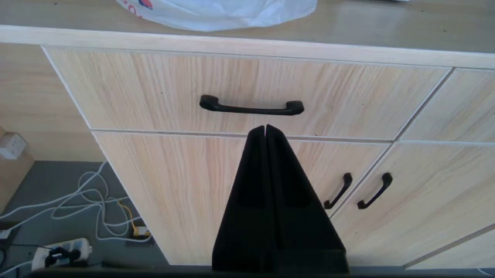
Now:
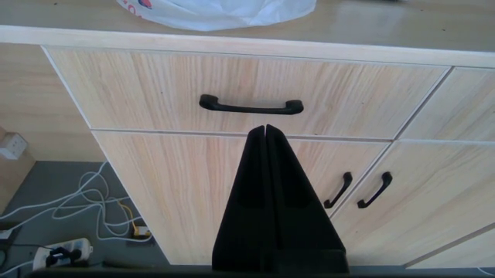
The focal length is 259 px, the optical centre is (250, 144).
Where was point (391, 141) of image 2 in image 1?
[392, 142]
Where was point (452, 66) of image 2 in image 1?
[453, 67]
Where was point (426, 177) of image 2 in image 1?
[426, 178]
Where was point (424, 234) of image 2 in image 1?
[423, 235]
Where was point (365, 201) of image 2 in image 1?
[365, 202]
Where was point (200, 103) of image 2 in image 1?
[201, 104]
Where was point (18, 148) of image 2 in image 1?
[17, 148]
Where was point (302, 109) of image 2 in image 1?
[302, 110]
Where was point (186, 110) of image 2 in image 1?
[186, 111]
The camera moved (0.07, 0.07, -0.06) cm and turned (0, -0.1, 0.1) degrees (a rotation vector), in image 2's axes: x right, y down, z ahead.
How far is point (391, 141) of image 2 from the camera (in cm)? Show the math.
In image 1: (392, 142)
Lens distortion: small
With the camera's turn undone = (392, 142) rotated by (0, 0.1, -0.1) degrees = (393, 142)
Disparity in x = 393 - 391 = 2 px, too small to triangulate
Depth: about 34.8 cm
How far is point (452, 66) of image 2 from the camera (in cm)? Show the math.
In image 1: (453, 67)
Lens distortion: small
With the camera's turn undone = (453, 67) rotated by (0, 0.1, -0.1) degrees = (454, 67)
Disparity in x = 454 - 452 = 2 px, too small to triangulate
Depth: about 25.4 cm
